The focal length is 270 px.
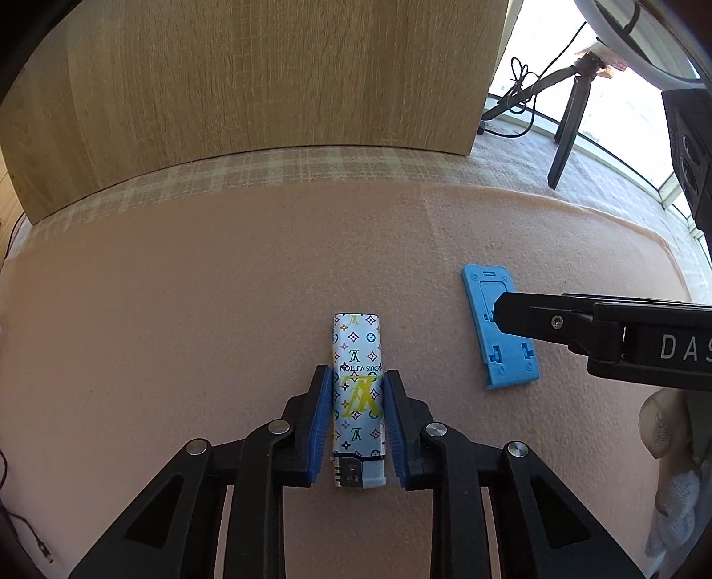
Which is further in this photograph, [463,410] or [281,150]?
[281,150]

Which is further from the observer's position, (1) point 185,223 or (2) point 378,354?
(1) point 185,223

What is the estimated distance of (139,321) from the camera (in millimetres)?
126

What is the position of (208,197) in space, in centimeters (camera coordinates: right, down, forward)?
(-11.0, -7.8, 17.0)

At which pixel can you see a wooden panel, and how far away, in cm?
(267,80), 14.7 cm

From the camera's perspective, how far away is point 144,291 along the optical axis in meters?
0.134

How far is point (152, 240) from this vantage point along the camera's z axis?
150 millimetres

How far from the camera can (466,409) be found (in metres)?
0.126

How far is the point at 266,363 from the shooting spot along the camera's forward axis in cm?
12.7

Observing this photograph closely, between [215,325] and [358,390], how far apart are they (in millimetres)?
82

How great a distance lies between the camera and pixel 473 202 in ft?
0.634

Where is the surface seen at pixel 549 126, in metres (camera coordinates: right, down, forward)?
(0.327, -0.303, 0.307)

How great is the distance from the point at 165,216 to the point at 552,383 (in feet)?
0.954

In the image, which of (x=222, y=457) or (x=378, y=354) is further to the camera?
(x=378, y=354)

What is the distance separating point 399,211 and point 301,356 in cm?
11.5

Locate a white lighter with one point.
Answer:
(357,392)

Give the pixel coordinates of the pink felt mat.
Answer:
(178, 312)

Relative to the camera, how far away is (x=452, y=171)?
21.1cm

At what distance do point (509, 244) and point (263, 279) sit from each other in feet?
0.563

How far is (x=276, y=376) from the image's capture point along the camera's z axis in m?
0.125
